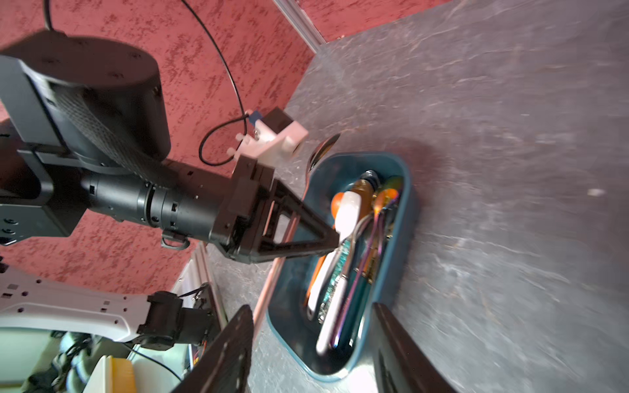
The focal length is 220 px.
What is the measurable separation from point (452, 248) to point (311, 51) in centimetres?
72.7

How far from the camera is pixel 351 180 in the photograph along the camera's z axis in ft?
1.20

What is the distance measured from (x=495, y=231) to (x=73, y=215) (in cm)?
36.6

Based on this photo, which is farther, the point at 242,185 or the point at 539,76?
the point at 539,76

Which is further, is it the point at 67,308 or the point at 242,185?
the point at 67,308

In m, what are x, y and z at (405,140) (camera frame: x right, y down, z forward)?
(0.145, -0.074, 0.337)

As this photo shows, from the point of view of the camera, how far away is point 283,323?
0.29 meters

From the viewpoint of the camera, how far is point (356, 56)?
1.735ft

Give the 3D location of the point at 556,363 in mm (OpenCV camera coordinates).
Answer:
(185, 120, 166)

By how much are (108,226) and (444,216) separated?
800 millimetres

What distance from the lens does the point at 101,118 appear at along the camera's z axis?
12.0cm

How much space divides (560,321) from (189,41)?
0.79 metres

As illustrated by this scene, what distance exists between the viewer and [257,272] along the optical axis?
45.8cm

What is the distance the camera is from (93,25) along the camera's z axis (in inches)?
18.77

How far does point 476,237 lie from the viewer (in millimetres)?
230

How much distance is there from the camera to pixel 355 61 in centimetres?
52.5

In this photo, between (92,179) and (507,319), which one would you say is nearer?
(92,179)
